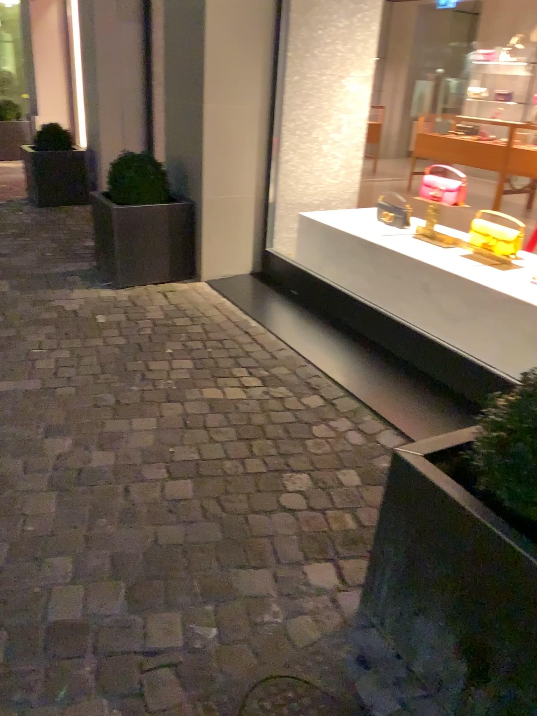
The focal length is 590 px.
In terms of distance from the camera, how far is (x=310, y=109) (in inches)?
151

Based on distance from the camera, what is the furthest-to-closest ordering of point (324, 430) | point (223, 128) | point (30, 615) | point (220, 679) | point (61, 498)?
1. point (223, 128)
2. point (324, 430)
3. point (61, 498)
4. point (30, 615)
5. point (220, 679)

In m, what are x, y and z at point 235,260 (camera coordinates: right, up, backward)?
(-0.22, 0.61, -4.02)

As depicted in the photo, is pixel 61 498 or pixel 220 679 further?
pixel 61 498

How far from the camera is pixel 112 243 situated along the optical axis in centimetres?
363

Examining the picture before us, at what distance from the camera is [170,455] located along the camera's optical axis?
2.13 meters

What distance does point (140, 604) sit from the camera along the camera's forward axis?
1.52m

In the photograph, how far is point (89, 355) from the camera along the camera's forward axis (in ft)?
9.30

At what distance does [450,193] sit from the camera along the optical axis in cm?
329

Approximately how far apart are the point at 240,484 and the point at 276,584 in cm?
46

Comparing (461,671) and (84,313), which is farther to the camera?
(84,313)

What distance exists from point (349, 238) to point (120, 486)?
2088mm

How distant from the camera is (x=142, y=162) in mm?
3820

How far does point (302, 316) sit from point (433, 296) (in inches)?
31.8

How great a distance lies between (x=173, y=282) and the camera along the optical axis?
12.9 ft

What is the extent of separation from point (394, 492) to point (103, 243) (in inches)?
111

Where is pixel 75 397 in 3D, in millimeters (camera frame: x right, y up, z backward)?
(-794, -194, -2455)

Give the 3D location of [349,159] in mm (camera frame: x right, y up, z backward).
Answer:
(575, 1333, -4145)

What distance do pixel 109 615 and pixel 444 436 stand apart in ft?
3.11

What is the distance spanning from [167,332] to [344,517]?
1.59 meters

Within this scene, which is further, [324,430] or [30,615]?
[324,430]

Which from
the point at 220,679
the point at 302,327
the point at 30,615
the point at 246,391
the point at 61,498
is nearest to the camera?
the point at 220,679

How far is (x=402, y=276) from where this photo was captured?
3.12m
